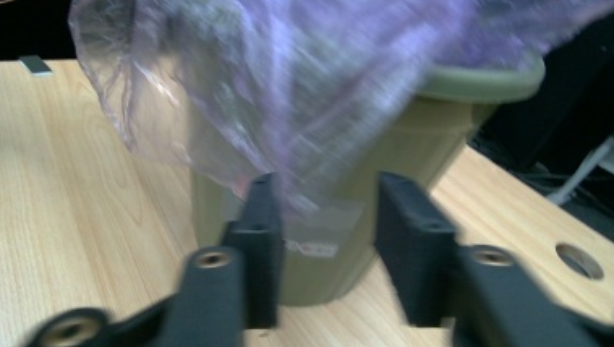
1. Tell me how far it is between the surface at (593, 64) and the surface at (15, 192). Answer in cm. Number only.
178.4
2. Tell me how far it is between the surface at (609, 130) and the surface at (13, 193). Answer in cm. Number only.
208.5
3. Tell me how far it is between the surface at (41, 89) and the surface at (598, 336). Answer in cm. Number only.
50.1
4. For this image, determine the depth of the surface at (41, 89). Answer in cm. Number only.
39.4
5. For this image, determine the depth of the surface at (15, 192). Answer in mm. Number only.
278
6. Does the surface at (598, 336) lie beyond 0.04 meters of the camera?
yep
